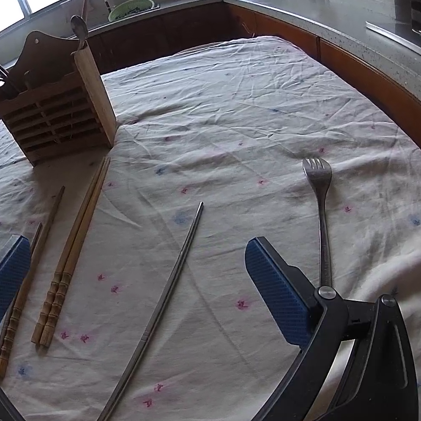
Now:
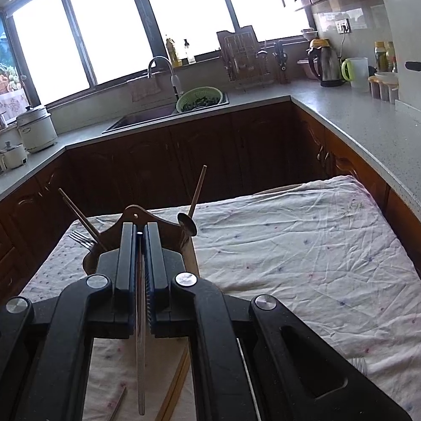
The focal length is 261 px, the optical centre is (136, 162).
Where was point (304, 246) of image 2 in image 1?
[226, 77]
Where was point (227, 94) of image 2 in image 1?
[160, 3]
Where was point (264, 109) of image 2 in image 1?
[195, 10]
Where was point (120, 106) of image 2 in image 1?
[54, 28]
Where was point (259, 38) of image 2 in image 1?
out of view
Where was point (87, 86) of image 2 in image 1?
[22, 16]
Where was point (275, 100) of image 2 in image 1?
[206, 1]
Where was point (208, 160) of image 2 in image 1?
hidden
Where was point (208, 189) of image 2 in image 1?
hidden
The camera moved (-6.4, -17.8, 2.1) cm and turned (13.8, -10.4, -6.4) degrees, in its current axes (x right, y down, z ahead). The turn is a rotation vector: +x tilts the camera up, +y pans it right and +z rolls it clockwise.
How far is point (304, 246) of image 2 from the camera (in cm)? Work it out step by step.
Match in image 1: (226, 77)
Lens distortion: too large to triangulate
Estimated depth ~ 38.3 cm
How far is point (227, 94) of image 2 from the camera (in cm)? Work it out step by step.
Match in image 1: (160, 3)
Lens distortion: too large to triangulate
Estimated depth ~ 160.4 cm
